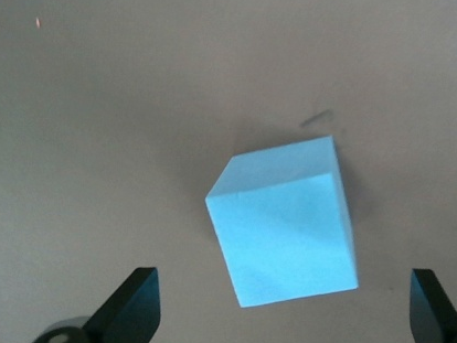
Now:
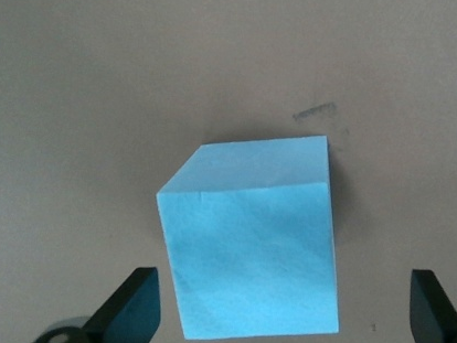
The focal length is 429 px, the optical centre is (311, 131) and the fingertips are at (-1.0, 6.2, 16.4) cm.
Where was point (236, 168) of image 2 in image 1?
[262, 171]
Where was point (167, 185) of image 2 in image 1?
[211, 191]
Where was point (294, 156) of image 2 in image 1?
[305, 156]
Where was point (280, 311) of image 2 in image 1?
[311, 276]
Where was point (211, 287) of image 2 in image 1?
[255, 264]
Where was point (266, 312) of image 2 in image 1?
[300, 279]
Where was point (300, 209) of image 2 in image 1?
[313, 197]
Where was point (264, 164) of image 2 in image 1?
[283, 165]
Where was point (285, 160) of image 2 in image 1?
[299, 160]
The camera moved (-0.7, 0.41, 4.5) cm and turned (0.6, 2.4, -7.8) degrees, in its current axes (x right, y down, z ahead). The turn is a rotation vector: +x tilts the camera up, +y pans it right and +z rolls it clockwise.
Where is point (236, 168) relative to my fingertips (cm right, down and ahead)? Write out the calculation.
Same point in image 1: (262, 171)
Lens distortion: small
Without the rotation = (262, 171) rotated by (-0.6, -2.4, 7.8) degrees = (238, 167)
Shift in x = 238 - 236 = 2 px, too small to triangulate
Estimated depth: about 16.3 cm
Right of the camera = (x - centre x) * depth / focal length = (236 - 311) * 16.3 / 429 = -2.8 cm
Down from the camera = (y - centre y) * depth / focal length = (168 - 131) * 16.3 / 429 = 1.4 cm
Offset = (right, down, depth) - fingertips = (-2.8, 1.4, 16.3) - (-1.0, 6.2, 16.4) = (-1.8, -4.8, -0.1) cm
Is that point where the fingertips would close? no
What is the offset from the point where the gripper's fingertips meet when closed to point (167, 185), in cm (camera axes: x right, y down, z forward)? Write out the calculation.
Same point in image 1: (211, 191)
Lens distortion: small, but the parallax is too slight for a reliable depth
Estimated depth: about 14.8 cm
Right of the camera = (x - centre x) * depth / focal length = (167 - 311) * 14.8 / 429 = -5.0 cm
Down from the camera = (y - centre y) * depth / focal length = (185 - 131) * 14.8 / 429 = 1.9 cm
Offset = (right, down, depth) - fingertips = (-5.0, 1.9, 14.8) - (-1.0, 6.2, 16.4) = (-4.0, -4.3, -1.6) cm
Is that point where the fingertips would close? no
